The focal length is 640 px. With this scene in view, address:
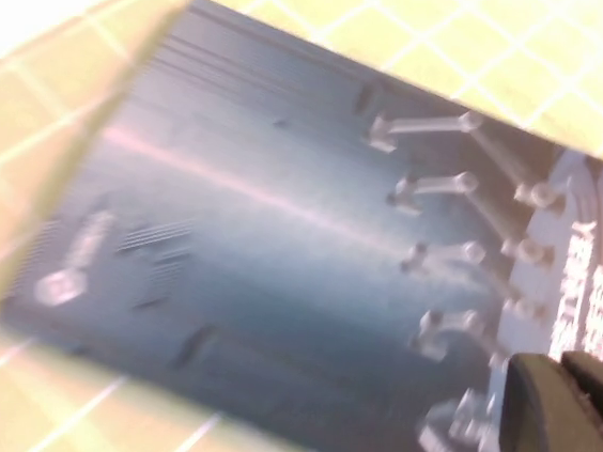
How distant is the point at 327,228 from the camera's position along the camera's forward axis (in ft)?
1.212

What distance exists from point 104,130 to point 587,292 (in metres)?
0.295

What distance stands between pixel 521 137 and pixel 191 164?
0.215 meters

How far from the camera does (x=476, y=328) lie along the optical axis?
34.8 cm

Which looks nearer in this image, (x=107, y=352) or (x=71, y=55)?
(x=107, y=352)

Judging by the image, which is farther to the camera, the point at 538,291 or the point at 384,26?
the point at 384,26

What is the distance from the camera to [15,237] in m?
0.342

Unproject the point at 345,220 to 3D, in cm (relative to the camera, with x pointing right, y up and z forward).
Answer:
(2.6, 0.3, 37.4)

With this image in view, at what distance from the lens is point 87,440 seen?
0.297 meters

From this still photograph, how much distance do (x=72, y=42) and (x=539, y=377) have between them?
391 millimetres

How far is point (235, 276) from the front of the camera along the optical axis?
1.132 feet

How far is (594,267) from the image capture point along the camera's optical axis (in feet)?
1.248

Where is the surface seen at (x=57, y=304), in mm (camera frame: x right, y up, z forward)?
(-122, -39, 325)

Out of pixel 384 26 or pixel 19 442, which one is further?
pixel 384 26

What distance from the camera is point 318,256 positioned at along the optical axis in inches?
14.07

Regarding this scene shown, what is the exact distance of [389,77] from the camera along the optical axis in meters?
0.440

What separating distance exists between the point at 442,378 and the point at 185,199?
0.171 m

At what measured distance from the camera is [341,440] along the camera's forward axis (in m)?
0.307

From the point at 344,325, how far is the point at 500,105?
204 millimetres

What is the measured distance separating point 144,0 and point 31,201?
0.547ft

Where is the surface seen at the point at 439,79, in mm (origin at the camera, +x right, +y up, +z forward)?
(95, 101, 447)
